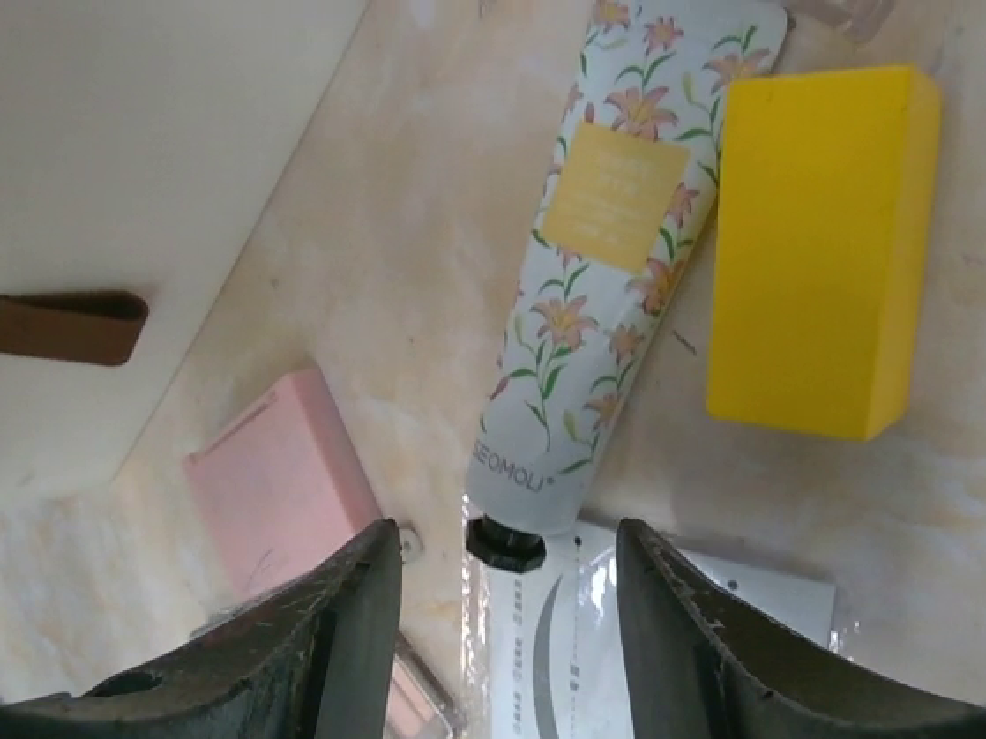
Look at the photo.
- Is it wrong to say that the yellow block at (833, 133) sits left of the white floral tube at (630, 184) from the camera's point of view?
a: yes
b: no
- a
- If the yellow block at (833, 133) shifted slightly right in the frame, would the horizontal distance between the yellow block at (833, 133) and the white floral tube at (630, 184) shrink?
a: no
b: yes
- a
